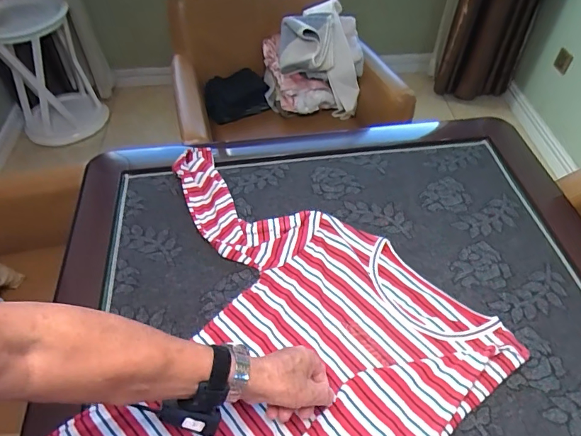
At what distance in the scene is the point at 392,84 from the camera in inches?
54.55

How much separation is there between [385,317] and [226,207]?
1.154ft

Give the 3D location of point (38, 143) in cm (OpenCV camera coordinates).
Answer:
(-122.5, -36.2, 209.0)

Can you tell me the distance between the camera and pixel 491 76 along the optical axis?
2.28 m

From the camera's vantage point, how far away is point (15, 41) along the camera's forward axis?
168.7 cm

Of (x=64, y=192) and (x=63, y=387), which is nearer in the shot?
(x=63, y=387)

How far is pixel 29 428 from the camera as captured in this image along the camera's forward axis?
1.966 ft

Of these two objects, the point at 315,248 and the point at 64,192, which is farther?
the point at 64,192

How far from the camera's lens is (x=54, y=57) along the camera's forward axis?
6.789 ft

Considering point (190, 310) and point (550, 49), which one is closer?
point (190, 310)

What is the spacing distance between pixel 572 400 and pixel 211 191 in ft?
2.21

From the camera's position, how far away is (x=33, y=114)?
6.721 ft

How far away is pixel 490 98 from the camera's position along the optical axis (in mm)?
2332

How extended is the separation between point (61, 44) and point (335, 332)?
2040 millimetres

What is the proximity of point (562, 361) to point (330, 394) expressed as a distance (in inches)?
14.04

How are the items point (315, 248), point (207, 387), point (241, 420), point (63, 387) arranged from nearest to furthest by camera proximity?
point (63, 387), point (207, 387), point (241, 420), point (315, 248)

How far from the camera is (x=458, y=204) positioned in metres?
0.84

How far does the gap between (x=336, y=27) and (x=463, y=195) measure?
0.80 metres

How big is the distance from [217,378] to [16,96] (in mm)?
2063

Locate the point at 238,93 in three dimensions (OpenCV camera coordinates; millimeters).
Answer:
(-179, -430, 1475)

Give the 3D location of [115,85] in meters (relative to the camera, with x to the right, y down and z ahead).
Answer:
(-0.883, -0.670, 2.171)

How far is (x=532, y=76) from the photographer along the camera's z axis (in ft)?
7.21

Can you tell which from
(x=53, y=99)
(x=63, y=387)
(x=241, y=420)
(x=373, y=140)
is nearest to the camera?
(x=63, y=387)
